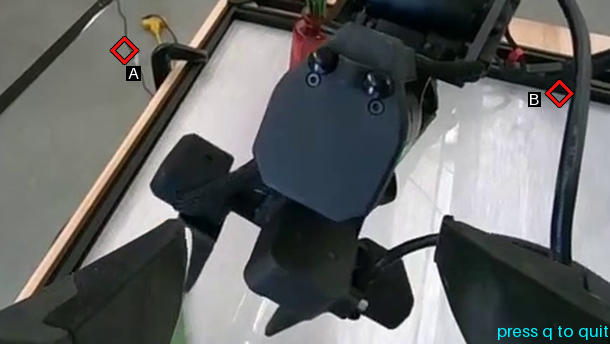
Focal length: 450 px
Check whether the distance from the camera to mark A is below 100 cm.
no
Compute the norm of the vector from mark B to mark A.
170.7 cm
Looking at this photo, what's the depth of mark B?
68.5 cm
